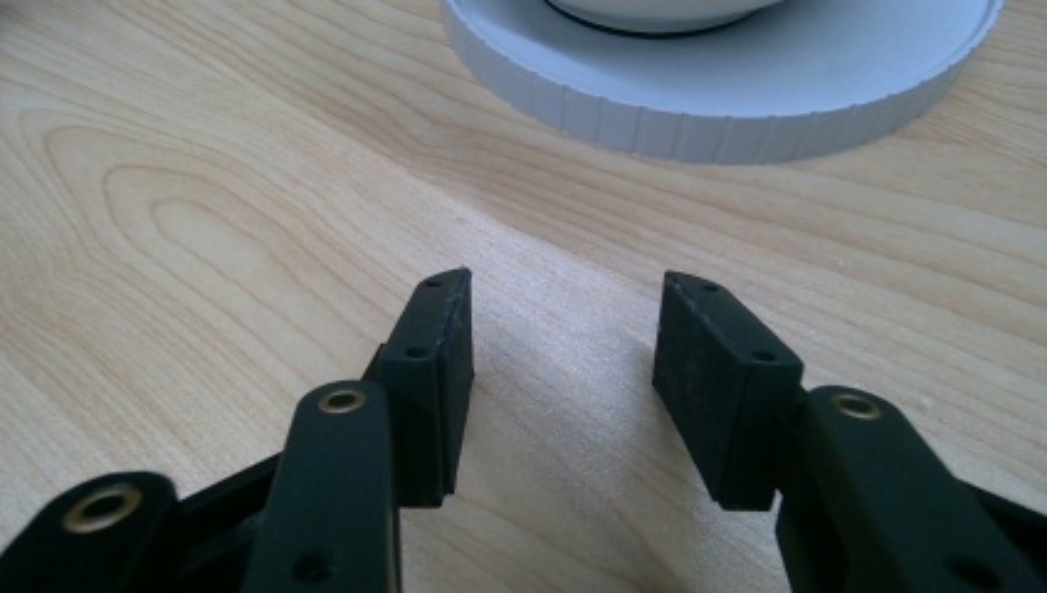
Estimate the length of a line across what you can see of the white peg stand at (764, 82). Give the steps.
Physical span ≈ 12.2 cm
Edge pixels: (482, 82), (949, 82)
Apparent span = 949 - 482 = 467 px
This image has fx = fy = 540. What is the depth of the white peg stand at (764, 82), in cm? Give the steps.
Distance from the camera = focal length · physical span / apparent span = 540 · 12.2 / 467 = 14.1 cm
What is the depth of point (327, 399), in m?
0.067
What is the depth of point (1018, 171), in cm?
13.3
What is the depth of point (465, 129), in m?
0.148
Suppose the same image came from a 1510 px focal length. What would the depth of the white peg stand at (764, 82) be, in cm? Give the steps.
Distance from the camera = focal length · physical span / apparent span = 1510 · 12.2 / 467 = 39.4 cm
